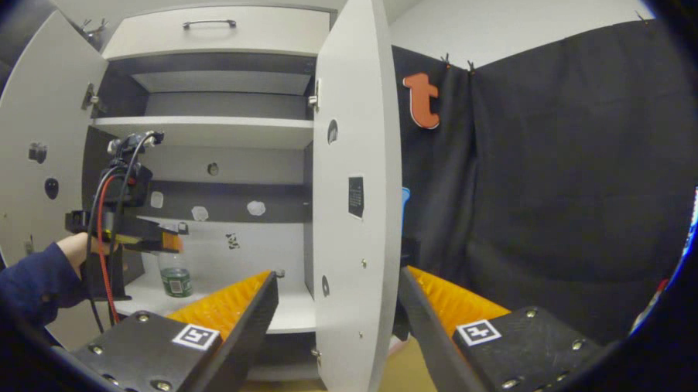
How far away does the spot at (480, 185) sit from the point where this was shot (cm)?
=> 101.4 cm.
How far away does the spot at (374, 339) sit from the point where this was shot (cm)?
=> 20.0 cm.
How far away does the spot at (502, 313) sit from the point where this was shot (cm)?
=> 8.8 cm.
How far away does the spot at (329, 60) sit from the point where this was shot (cm)?
=> 33.5 cm.
How far away does the spot at (341, 84) sit from the point where this was shot (cm)?
=> 28.2 cm.
How far away does the spot at (333, 44) sit from the point where this was shot (cm)?
=> 30.9 cm.
Does the spot at (329, 113) lie beyond 40 cm of the camera?
=> No.
How far are the spot at (329, 113) and the spot at (329, 60) from each other (cm)?
=> 10.6 cm.
